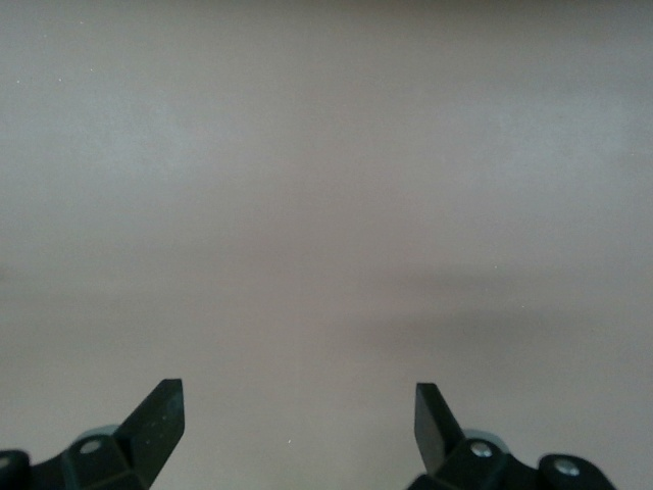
- the spot at x=307, y=93 depth value (mm): 552
- sensor-to-spot at x=216, y=315 distance (mm): 592
- depth to the spot at x=29, y=103 (mm): 535
